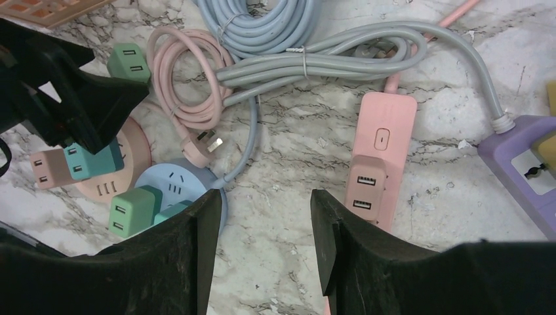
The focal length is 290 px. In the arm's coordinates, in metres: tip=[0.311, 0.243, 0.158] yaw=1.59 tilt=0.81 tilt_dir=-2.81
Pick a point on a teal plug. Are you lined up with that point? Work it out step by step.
Teal plug: pixel (87, 165)
Going straight down, the gripper lands at: (315, 161)
Offset right in the image ≈ -0.214 m
Offset up in the image ≈ -0.002 m
Image right, in the arm's axes = (cos(yaw), sin(yaw)) = (cos(1.59), sin(1.59)) = (-0.019, 1.000)
Image up, in the arm's axes = (-sin(yaw), cos(yaw)) = (-1.000, -0.019)
Move = offset right × image right + offset up × image up = -0.214 × (-0.019, 1.000) + (-0.002) × (-1.000, -0.019) = (0.006, -0.214) m
Target = tip + move = (0.311, 0.243) + (0.006, -0.214) = (0.317, 0.029) m
Length of the move = √(0.006² + (-0.214)²) = 0.214 m
Lined up (within 0.02 m)? 0.214 ≥ 0.02, so no
